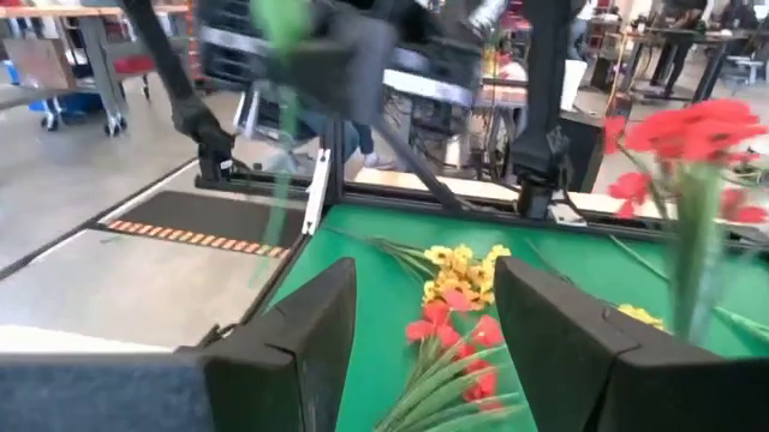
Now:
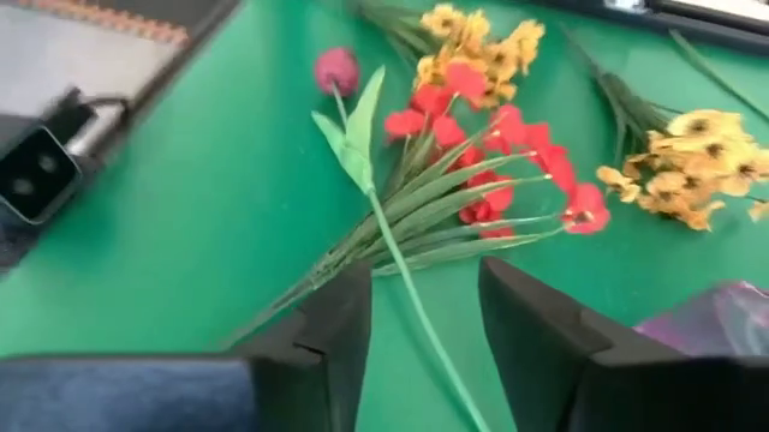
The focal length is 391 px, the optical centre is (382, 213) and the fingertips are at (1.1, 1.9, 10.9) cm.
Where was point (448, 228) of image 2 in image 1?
[455, 405]
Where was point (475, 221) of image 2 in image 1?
[473, 399]
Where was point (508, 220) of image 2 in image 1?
[496, 396]
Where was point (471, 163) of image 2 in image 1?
[466, 355]
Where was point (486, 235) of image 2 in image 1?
[481, 409]
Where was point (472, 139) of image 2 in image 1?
[465, 339]
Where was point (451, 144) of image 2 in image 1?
[451, 343]
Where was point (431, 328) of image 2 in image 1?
out of view
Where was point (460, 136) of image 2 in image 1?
[457, 337]
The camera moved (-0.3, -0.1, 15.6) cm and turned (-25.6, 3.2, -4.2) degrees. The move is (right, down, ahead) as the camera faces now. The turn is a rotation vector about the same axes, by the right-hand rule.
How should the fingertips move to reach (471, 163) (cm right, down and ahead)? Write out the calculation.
Match in image 1: (466, 355)
Lens distortion: small
Corrected for the turn = (466, 355) rotated by (25.6, -3.2, 4.2) degrees = (435, 179)
Shift in x = 435 - 471 = -36 px
Pixels from centre = 435 - 382 = 53 px
Depth = (focal length * move right - pixels from centre * move ahead) / shift = (391 * (-0.3) - 53 * 15.6) / (-36) = (-117.3 - 826.8) / (-36) = -944.1 / (-36) = 26.2 cm
Right of the camera = (x - centre x) * depth / focal length = (471 - 382) * 26.2 / 391 = 6.0 cm
Down from the camera = (y - centre y) * depth / focal length = (163 - 213) * 26.2 / 391 = -3.4 cm
Offset = (right, down, depth) - fingertips = (6.0, -3.4, 26.2) - (1.1, 1.9, 10.9) = (4.9, -5.3, 15.3) cm
Between the fingers? no
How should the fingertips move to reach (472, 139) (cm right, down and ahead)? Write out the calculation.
Match in image 1: (465, 339)
Lens distortion: small
Corrected for the turn = (465, 339) rotated by (25.6, -3.2, 4.2) degrees = (436, 164)
Shift in x = 436 - 472 = -36 px
Pixels from centre = 436 - 382 = 54 px
Depth = (focal length * move right - pixels from centre * move ahead) / shift = (391 * (-0.3) - 54 * 15.6) / (-36) = (-117.3 - 842.4) / (-36) = -959.7 / (-36) = 26.7 cm
Right of the camera = (x - centre x) * depth / focal length = (472 - 382) * 26.7 / 391 = 6.1 cm
Down from the camera = (y - centre y) * depth / focal length = (139 - 213) * 26.7 / 391 = -5.1 cm
Offset = (right, down, depth) - fingertips = (6.1, -5.1, 26.7) - (1.1, 1.9, 10.9) = (5.0, -7.0, 15.8) cm
Between the fingers? no
